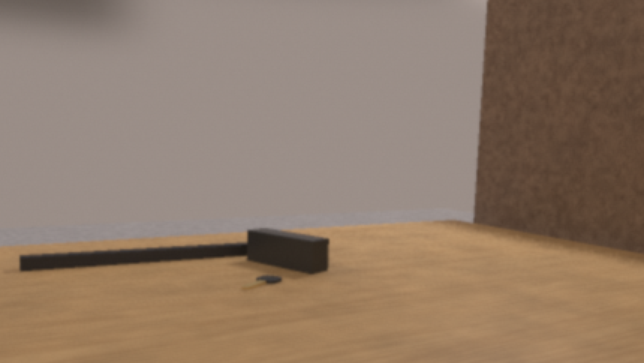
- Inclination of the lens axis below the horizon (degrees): 4
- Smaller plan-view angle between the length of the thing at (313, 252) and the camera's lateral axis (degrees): 40
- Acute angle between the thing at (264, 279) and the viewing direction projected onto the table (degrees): 29
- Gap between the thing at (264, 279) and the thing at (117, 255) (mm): 105
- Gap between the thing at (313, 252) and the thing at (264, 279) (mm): 38
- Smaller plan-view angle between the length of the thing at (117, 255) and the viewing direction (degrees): 62
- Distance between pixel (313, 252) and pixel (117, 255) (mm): 196
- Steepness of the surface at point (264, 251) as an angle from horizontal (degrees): 90
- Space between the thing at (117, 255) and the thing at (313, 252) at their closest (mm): 14
